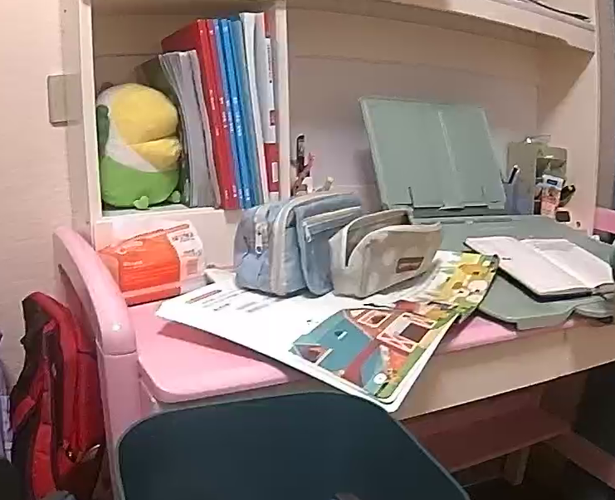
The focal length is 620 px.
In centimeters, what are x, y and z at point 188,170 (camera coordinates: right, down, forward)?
(-17.0, -11.8, 89.1)

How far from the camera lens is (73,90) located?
2.827 ft

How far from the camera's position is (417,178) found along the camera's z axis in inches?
43.65

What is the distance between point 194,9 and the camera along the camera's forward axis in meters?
0.919

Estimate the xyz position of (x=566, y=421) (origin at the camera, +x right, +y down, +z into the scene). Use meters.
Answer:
(0.693, 0.414, 1.482)

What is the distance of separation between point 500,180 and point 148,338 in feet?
2.762

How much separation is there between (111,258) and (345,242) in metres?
0.283

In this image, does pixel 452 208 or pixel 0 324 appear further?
pixel 452 208

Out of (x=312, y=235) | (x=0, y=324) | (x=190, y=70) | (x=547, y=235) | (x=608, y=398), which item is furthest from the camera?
(x=608, y=398)

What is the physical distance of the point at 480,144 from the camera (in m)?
1.207

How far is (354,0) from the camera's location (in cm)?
98.5

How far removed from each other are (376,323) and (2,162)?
681mm

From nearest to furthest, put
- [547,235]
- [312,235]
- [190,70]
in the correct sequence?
1. [312,235]
2. [190,70]
3. [547,235]

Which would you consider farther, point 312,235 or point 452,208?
point 452,208

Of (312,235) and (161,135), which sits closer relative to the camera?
(312,235)

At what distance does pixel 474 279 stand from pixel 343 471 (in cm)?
36.5

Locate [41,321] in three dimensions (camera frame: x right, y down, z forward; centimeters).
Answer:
(-39.1, 9.9, 84.9)

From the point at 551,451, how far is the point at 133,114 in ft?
4.431

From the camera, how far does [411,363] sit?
564 millimetres

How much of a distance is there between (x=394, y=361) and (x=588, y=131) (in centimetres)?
102.7

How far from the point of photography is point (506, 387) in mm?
739

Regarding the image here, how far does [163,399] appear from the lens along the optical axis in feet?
1.710

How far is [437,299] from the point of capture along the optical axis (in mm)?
736
